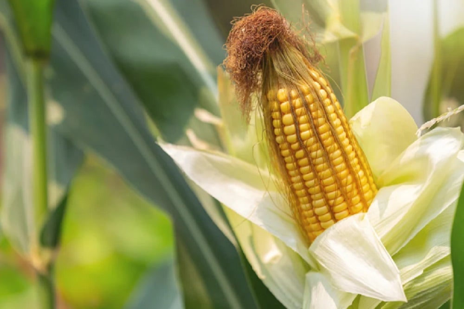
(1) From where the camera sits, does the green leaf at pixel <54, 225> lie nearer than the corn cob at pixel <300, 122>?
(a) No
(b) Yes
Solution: a
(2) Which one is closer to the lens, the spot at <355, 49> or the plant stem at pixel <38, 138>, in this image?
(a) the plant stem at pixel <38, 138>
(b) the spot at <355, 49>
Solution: b
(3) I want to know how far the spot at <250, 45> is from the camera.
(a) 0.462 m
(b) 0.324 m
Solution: a
